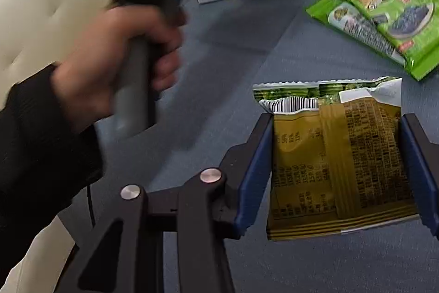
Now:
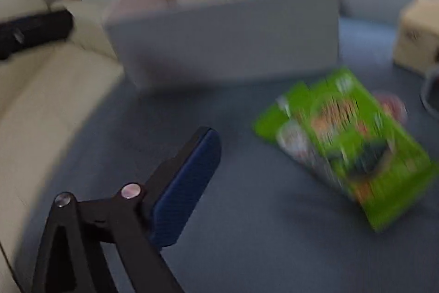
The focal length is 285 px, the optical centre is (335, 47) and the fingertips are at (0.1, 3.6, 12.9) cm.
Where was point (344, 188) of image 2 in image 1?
[388, 47]
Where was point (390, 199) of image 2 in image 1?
[430, 49]
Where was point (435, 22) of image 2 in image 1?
out of view
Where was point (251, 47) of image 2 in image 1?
out of view
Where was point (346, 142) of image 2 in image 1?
[390, 8]
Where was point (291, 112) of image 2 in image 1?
out of view
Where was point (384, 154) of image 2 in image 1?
[424, 15]
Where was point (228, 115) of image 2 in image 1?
[285, 7]
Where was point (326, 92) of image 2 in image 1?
out of view
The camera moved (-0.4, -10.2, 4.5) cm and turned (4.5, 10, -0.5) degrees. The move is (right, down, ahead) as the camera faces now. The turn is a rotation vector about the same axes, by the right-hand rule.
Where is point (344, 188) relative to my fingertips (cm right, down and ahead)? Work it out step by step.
In image 1: (388, 47)
Lens distortion: too large to triangulate
Estimated depth ≈ 22.8 cm
Right of the camera ≈ 0.7 cm
Down from the camera ≈ 12.3 cm
Offset = (right, down, depth) - fingertips = (0.7, 12.3, 22.8) - (0.1, 3.6, 12.9) = (0.6, 8.7, 9.9) cm
Between the fingers? no
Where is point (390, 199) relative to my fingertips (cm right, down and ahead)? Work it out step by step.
In image 1: (430, 49)
Lens distortion: too large to triangulate
Estimated depth ≈ 20.6 cm
Right of the camera ≈ 4.5 cm
Down from the camera ≈ 12.4 cm
Offset = (right, down, depth) - fingertips = (4.5, 12.4, 20.6) - (0.1, 3.6, 12.9) = (4.4, 8.8, 7.7) cm
Between the fingers? no
